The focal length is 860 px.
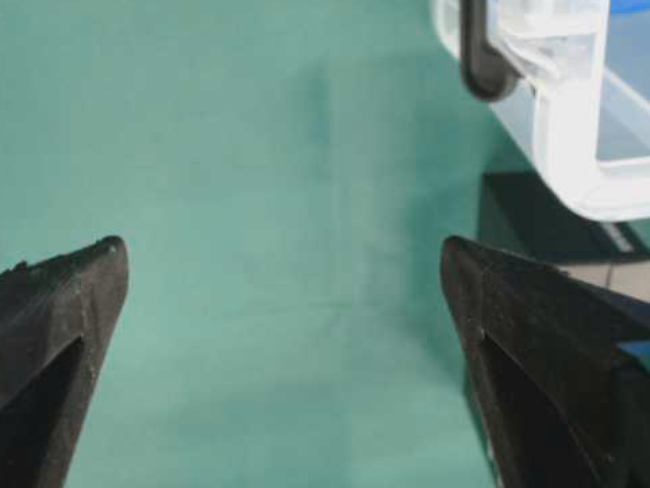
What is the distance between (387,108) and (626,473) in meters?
0.328

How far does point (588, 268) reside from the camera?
0.363m

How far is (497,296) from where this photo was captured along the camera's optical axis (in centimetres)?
13.1

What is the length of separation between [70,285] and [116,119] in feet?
0.892

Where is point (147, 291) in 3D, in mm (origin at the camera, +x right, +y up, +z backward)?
(-91, -24, -440)

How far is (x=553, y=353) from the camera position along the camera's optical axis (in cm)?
11.1

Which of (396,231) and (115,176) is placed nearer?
(115,176)

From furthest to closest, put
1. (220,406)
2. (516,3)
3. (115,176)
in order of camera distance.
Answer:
(220,406) → (115,176) → (516,3)

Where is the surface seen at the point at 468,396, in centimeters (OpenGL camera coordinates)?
(8.2, -8.8, -50.2)

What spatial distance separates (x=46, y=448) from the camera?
0.129m

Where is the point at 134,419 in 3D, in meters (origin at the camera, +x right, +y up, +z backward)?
(-0.107, -0.099, -0.480)

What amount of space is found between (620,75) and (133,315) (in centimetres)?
26.2

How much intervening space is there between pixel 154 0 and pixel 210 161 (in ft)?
0.263

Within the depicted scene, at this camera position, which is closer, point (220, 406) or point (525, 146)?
point (525, 146)

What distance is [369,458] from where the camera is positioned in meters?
0.517

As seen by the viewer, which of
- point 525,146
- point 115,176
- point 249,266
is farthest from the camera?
point 249,266

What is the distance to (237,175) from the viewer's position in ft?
1.359

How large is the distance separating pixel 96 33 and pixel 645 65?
0.744 ft

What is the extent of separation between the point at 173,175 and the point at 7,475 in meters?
0.293

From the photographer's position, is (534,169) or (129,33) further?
(534,169)

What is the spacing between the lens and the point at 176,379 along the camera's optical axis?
47.0cm

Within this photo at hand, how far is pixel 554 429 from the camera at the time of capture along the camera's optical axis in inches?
5.27

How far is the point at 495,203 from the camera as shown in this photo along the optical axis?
0.415 metres
